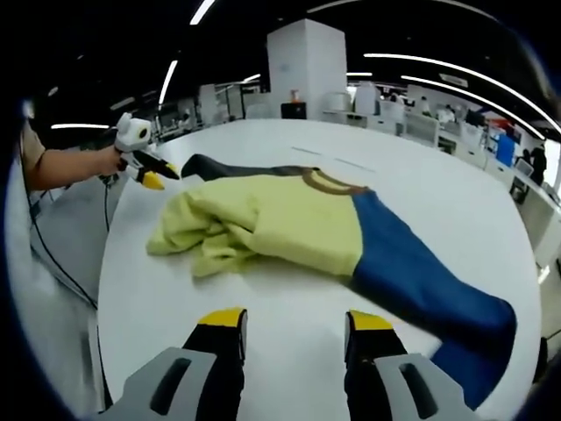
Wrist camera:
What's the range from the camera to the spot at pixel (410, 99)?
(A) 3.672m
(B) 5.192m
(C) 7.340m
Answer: A
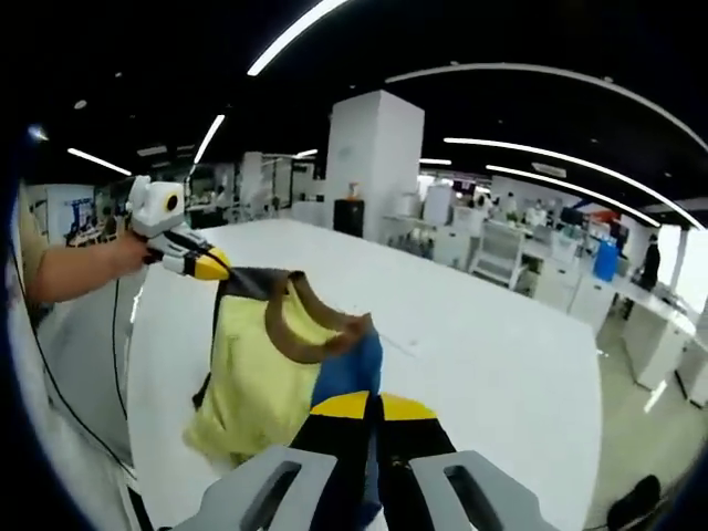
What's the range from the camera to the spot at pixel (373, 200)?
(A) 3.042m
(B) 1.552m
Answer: A
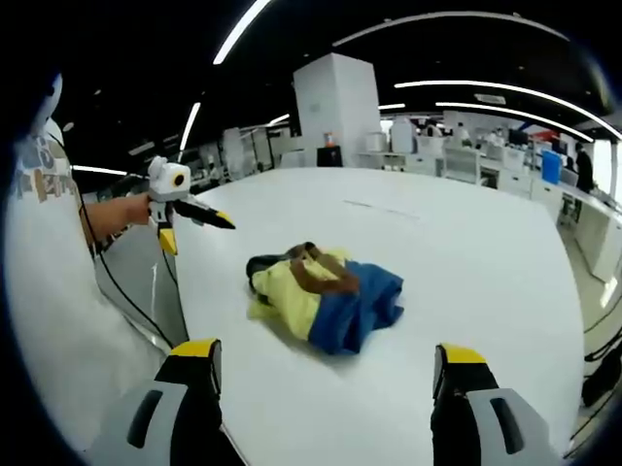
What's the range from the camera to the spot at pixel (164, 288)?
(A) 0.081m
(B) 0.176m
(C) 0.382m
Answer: C
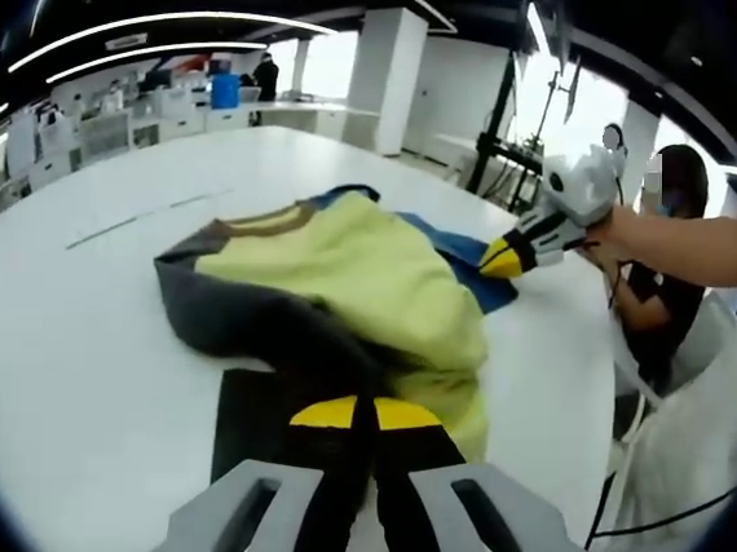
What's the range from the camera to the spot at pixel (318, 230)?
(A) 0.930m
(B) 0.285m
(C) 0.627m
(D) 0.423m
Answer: B
